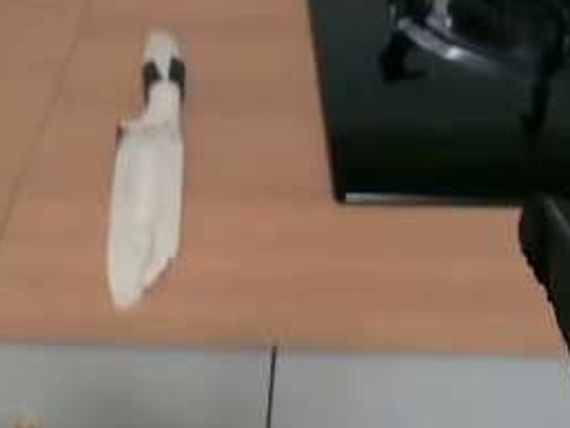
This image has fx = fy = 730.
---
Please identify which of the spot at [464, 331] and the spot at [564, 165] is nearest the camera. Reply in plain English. Between the spot at [464, 331] and the spot at [564, 165], the one that comes first in depth is the spot at [464, 331].
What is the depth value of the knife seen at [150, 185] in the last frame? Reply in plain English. The distance from the camera to the knife seen at [150, 185] in the last frame is 15.8 inches.
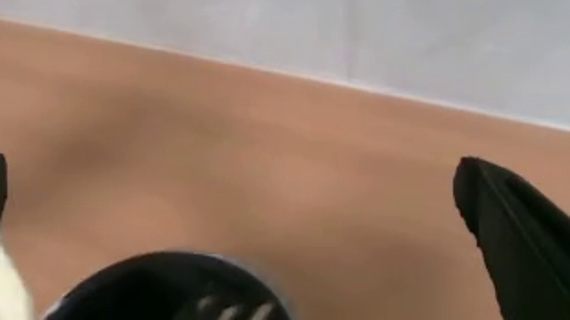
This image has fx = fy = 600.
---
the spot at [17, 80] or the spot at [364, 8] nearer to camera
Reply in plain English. Looking at the spot at [17, 80] and the spot at [364, 8], what sits nearer the lens is the spot at [364, 8].
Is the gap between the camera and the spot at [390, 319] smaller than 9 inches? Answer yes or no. No
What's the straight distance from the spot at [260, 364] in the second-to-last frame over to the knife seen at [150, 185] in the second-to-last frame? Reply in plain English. The distance from the spot at [260, 364] in the second-to-last frame to the knife seen at [150, 185] in the second-to-last frame is 4.6 inches.
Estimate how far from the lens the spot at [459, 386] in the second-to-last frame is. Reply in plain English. The range from the camera to the spot at [459, 386] in the second-to-last frame is 15.4 inches.
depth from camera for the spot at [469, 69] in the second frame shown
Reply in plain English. In camera coordinates, the spot at [469, 69] in the second frame shown has a depth of 25.7 inches.
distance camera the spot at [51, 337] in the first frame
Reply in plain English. Seen from the camera, the spot at [51, 337] in the first frame lies at a depth of 13.1 inches.
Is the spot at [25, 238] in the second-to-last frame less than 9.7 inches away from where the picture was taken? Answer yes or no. No
